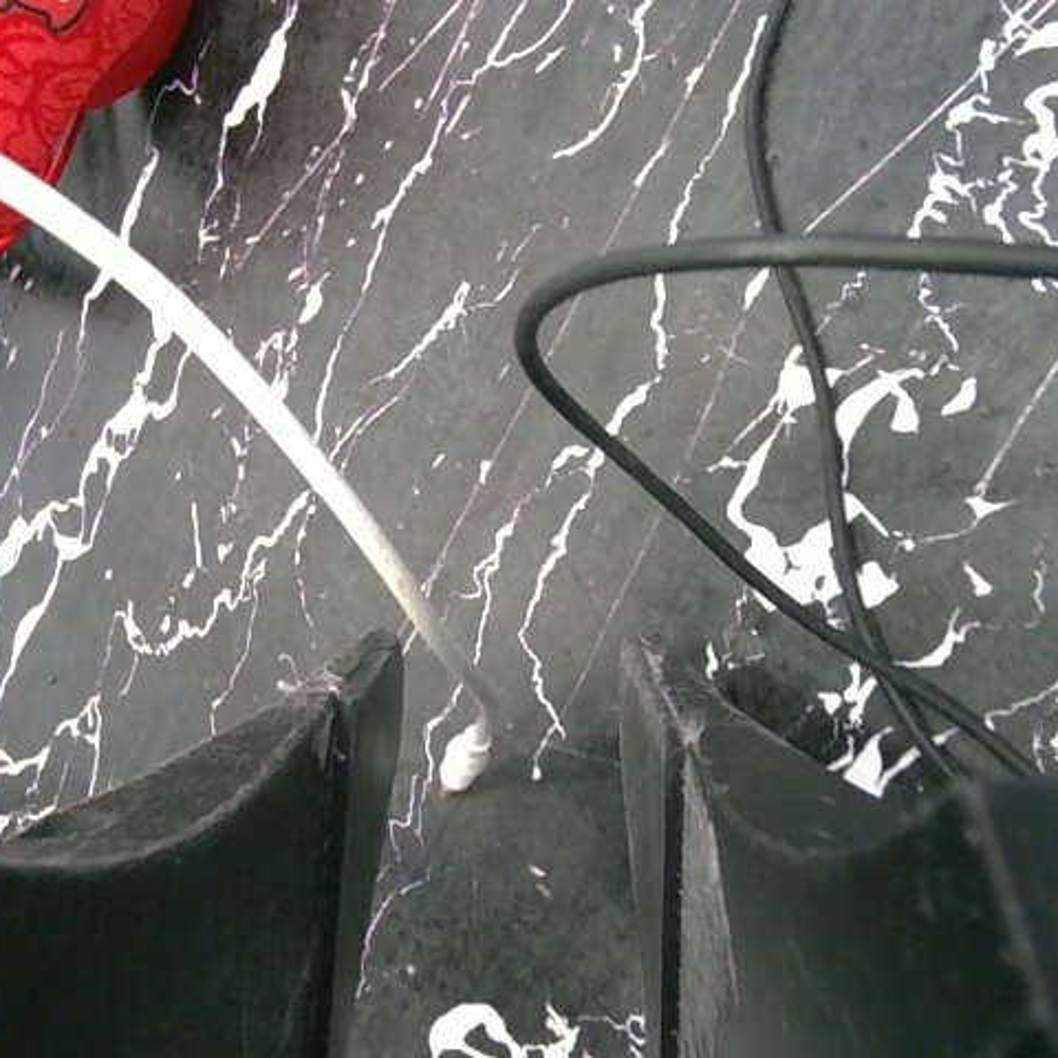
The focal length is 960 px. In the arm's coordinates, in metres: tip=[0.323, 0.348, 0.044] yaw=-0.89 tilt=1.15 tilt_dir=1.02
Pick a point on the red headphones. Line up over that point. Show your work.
Red headphones: pixel (12, 65)
Where the gripper would land: (599, 656)
Gap right in the picture ≈ -0.133 m
Gap up in the picture ≈ 0.145 m
Picture right, in the arm's axes = (cos(yaw), sin(yaw)) = (cos(-0.89), sin(-0.89)) = (0.629, -0.777)
Picture up, in the arm's axes = (-sin(yaw), cos(yaw)) = (0.777, 0.629)
Move = gap right × picture right + gap up × picture up = -0.133 × (0.629, -0.777) + 0.145 × (0.777, 0.629) = (0.029, 0.195) m
Target = tip + move = (0.323, 0.348) + (0.029, 0.195) = (0.352, 0.543) m
Length of the move = √(0.029² + 0.195²) = 0.197 m
Lined up before moving (within 0.02 m)? 0.197 ≥ 0.02, so no
